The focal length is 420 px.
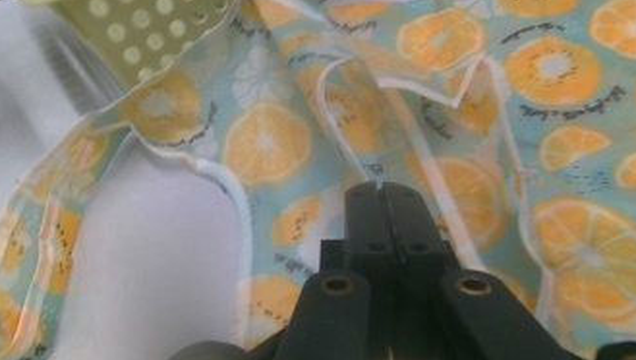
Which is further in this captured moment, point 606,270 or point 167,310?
point 167,310

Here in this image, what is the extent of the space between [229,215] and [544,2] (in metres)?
0.21

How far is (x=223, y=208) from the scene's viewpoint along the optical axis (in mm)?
210

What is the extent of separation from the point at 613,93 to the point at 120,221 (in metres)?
0.25

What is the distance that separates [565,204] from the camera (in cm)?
16.4

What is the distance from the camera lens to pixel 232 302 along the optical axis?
0.18m

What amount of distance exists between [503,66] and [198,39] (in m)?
0.17

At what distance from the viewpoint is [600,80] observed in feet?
0.64

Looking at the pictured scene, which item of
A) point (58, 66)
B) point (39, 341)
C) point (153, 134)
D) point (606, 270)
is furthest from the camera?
point (58, 66)

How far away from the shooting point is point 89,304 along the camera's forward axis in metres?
0.20

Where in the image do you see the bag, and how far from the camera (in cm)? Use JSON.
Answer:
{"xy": [609, 105], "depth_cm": 18.6}

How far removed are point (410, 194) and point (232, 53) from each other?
0.564 ft

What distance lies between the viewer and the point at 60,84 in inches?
12.34

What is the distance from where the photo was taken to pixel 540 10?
0.23 meters

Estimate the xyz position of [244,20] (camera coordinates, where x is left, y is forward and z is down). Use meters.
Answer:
(0.041, 0.244, -0.091)

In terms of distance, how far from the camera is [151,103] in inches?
9.43

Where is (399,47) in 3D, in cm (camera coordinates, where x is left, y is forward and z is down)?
(-4.7, 24.0, -7.6)

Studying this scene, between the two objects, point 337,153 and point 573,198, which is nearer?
point 573,198
